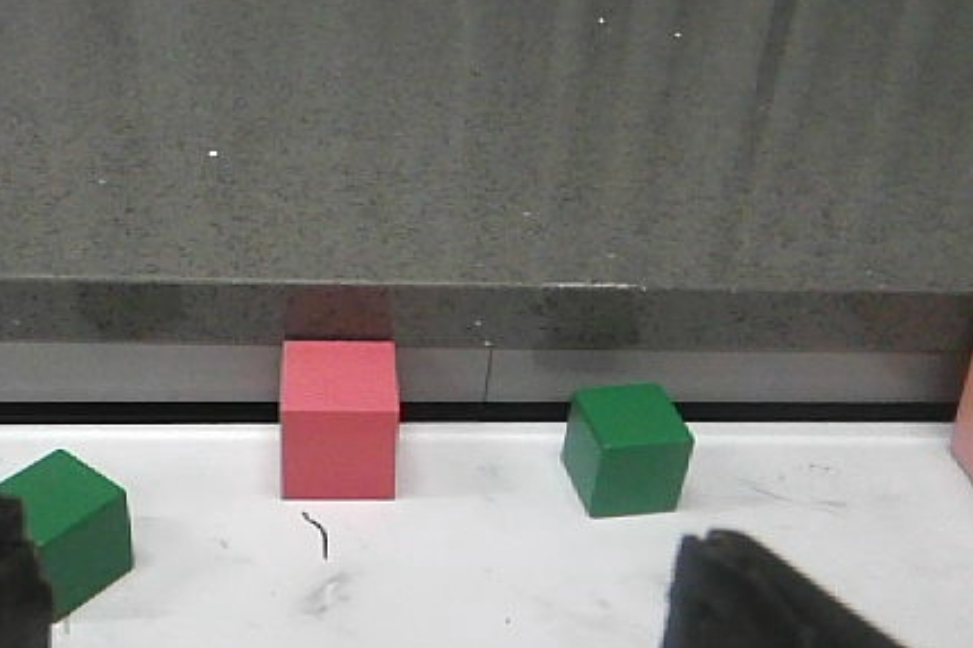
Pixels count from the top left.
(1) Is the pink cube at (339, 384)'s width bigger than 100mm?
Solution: No
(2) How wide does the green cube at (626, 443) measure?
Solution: ~68mm
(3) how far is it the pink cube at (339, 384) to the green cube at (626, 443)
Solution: ~146mm
